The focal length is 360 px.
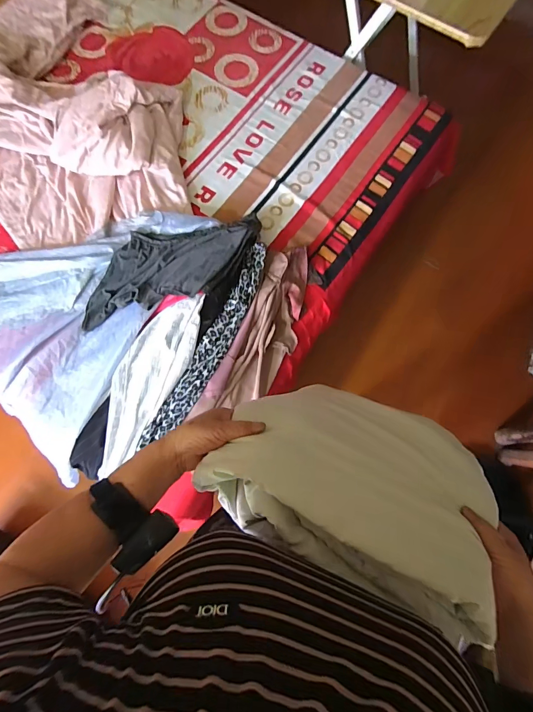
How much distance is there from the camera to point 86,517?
1.234ft

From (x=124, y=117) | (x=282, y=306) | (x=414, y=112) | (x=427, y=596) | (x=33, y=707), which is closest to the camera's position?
(x=33, y=707)

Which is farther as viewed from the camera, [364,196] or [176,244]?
[364,196]

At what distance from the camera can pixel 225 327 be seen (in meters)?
0.93

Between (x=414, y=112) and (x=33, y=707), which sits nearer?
(x=33, y=707)

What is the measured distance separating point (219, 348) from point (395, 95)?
3.574 ft

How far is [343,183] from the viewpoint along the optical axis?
111.8cm

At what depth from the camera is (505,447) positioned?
143.1cm

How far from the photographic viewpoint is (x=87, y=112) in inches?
41.25

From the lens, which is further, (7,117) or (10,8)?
(10,8)

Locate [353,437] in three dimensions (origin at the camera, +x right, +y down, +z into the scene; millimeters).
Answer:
(123, 114, 500)

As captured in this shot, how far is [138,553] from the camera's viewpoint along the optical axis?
382 millimetres

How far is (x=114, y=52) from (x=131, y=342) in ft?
3.76

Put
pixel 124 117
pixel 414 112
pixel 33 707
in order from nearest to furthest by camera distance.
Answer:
pixel 33 707
pixel 124 117
pixel 414 112

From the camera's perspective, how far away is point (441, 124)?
46.74 inches

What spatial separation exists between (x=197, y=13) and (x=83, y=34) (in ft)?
1.40

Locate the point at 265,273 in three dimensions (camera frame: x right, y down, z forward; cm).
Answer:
(-0.2, -22.6, 98.0)

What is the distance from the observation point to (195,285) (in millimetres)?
904

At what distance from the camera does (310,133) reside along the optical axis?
1.17 m

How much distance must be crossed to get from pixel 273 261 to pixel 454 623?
0.84m

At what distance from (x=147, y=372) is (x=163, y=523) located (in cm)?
55.6

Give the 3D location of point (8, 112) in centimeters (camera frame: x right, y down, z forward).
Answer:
(-80.6, -75.9, 111.0)

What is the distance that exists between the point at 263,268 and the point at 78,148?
68.4 centimetres
